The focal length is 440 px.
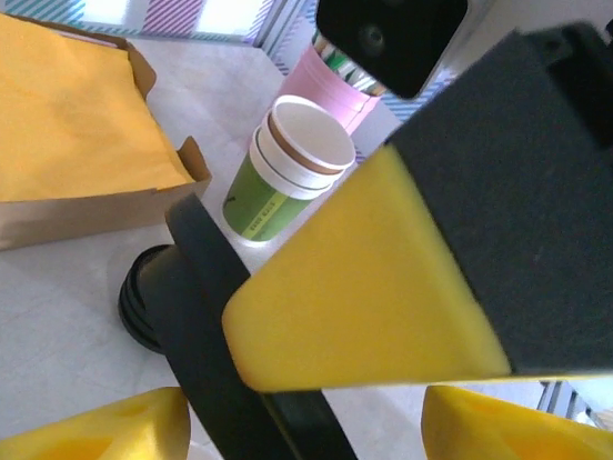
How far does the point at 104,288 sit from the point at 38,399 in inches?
3.81

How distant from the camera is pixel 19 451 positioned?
0.063 meters

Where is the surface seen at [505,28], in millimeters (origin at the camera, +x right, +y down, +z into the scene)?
(52, -52, 115)

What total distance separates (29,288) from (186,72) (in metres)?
0.387

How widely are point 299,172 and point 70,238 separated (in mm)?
199

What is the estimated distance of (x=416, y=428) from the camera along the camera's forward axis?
1.448 feet

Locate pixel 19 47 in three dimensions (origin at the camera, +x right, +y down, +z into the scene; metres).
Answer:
(-0.253, -0.161, 0.383)

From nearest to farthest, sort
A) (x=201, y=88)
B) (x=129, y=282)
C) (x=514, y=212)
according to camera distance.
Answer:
(x=514, y=212) → (x=129, y=282) → (x=201, y=88)

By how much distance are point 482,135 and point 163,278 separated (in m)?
0.064

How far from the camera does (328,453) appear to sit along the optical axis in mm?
74

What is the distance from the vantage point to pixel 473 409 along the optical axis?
77 mm

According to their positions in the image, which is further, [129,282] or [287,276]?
[129,282]

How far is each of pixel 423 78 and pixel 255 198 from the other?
295 millimetres

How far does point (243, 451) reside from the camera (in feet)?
0.259

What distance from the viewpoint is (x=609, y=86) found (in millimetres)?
77

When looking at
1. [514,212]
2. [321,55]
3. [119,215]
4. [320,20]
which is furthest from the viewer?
[321,55]

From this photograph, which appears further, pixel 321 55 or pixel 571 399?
pixel 571 399

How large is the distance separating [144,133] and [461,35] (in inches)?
14.43

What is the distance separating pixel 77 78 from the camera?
41.6cm

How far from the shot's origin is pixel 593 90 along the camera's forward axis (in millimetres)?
79

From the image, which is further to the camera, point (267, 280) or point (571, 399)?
point (571, 399)

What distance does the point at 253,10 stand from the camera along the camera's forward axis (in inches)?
29.39

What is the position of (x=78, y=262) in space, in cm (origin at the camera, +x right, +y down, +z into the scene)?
(-18.6, 2.7, 35.0)
